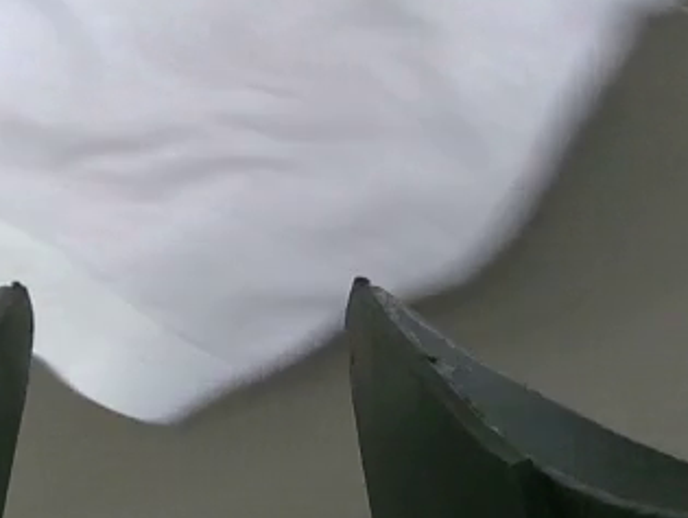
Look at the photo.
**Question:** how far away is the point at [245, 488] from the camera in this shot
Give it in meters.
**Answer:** About 0.258 m.

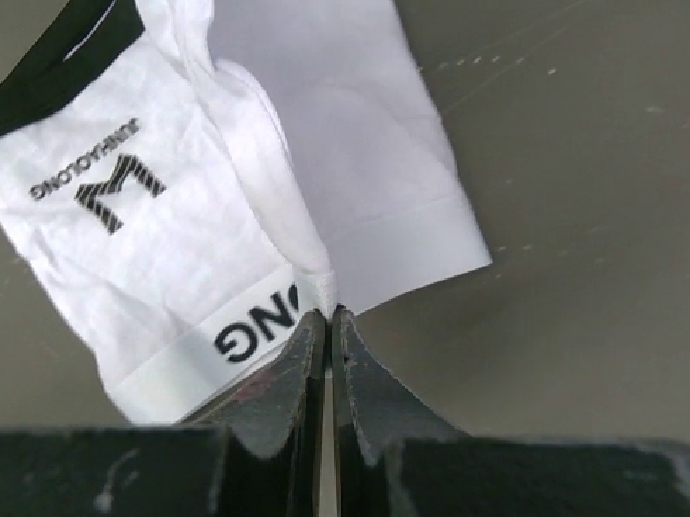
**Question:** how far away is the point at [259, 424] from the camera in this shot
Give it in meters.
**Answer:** About 0.077 m.

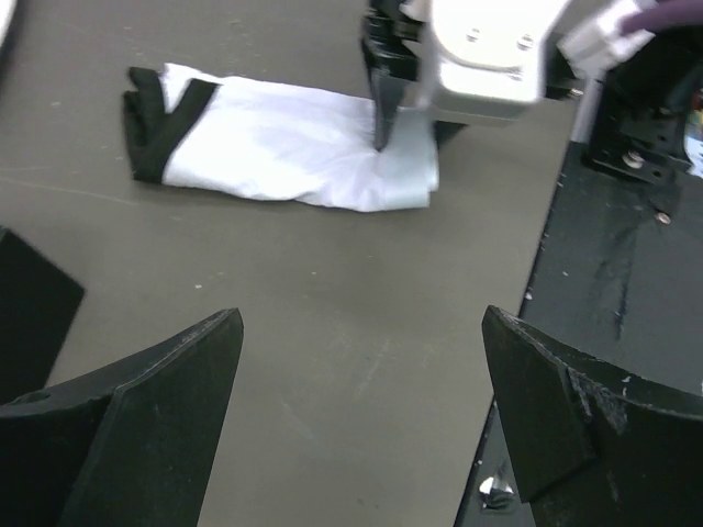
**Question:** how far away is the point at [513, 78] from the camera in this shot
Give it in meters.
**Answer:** About 0.156 m.

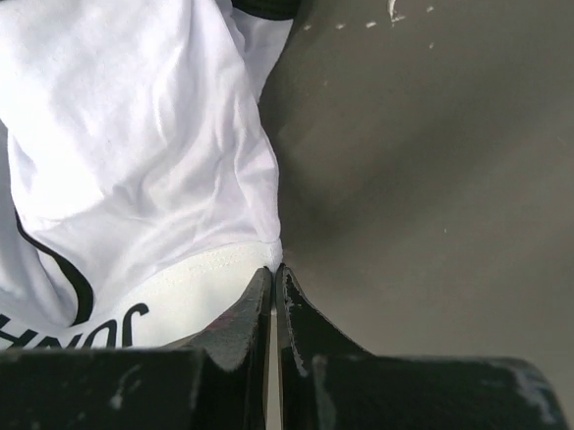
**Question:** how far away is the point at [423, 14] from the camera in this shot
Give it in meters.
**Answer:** About 0.152 m.

